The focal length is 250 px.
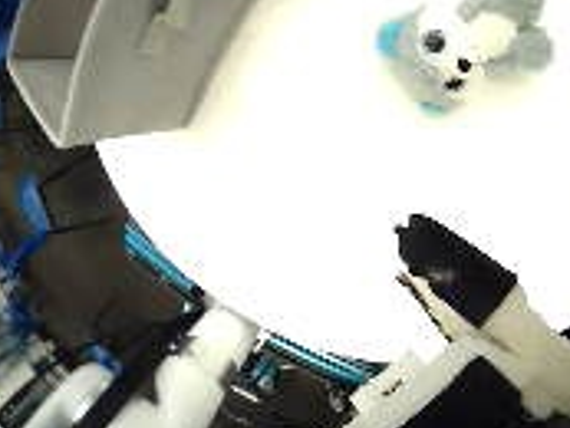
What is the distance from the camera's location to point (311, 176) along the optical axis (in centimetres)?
26.5

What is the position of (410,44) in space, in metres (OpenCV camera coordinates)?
(0.092, -0.127, 0.149)

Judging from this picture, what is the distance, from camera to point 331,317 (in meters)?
0.321

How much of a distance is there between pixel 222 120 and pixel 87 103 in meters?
0.152

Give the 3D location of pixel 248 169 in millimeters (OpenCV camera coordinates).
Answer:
(-43, -51, 287)

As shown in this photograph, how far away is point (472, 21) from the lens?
0.396 feet

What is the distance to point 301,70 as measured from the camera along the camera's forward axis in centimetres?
22.9

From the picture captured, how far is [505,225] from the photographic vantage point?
0.680 ft

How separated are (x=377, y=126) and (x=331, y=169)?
2.53 inches

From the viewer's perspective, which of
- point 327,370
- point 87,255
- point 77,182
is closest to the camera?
point 327,370

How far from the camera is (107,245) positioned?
190.3cm

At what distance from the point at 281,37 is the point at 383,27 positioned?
0.112 metres

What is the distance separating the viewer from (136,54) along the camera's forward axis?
0.513 ft

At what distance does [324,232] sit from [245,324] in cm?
21.0

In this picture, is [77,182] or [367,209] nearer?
[367,209]

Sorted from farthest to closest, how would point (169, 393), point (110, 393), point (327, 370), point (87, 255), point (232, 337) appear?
point (87, 255) → point (327, 370) → point (232, 337) → point (169, 393) → point (110, 393)

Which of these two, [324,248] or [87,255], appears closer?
[324,248]

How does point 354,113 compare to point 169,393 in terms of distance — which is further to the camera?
point 169,393

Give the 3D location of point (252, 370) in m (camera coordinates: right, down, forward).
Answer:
(-0.095, 0.429, 0.621)

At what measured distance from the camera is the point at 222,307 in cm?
38.7

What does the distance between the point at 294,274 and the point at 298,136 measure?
0.171 meters

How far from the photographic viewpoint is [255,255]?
0.326m

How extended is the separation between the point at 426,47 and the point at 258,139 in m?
0.189
